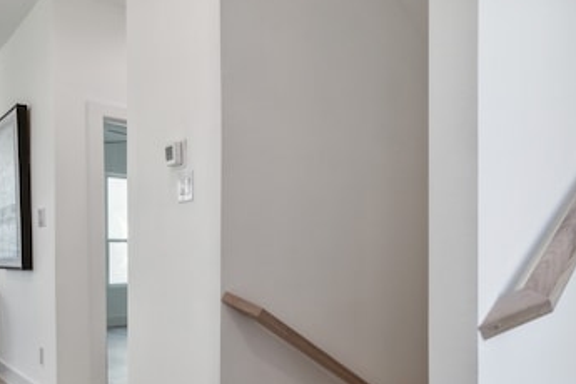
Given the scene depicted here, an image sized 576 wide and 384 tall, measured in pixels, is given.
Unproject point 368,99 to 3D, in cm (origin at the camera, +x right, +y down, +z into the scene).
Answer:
(39, -43, 238)

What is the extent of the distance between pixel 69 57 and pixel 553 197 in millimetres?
3214

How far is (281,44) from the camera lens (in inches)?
80.4

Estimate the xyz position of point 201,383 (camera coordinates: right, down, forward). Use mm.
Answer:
(-311, 705, 1848)

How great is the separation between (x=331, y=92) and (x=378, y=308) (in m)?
1.01

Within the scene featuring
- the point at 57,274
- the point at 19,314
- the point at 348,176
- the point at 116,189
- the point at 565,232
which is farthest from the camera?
the point at 116,189

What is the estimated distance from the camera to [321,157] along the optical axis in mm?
2140

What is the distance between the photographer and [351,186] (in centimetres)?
225

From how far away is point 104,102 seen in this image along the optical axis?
3.63 metres

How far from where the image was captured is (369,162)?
7.70 feet

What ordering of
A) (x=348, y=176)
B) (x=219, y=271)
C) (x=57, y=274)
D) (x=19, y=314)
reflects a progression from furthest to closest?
(x=19, y=314) > (x=57, y=274) > (x=348, y=176) > (x=219, y=271)

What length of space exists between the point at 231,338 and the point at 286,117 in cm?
86

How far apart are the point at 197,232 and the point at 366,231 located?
0.78 meters

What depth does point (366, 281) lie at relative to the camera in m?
2.27

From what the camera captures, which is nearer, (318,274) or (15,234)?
(318,274)

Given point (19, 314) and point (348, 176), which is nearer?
point (348, 176)

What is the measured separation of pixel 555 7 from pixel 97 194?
302cm

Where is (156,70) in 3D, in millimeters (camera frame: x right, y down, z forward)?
(-524, -489, 2300)

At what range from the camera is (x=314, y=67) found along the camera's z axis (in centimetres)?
217

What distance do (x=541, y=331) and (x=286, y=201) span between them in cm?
115

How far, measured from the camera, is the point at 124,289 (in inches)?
304

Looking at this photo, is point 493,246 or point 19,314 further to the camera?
point 19,314

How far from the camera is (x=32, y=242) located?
376cm
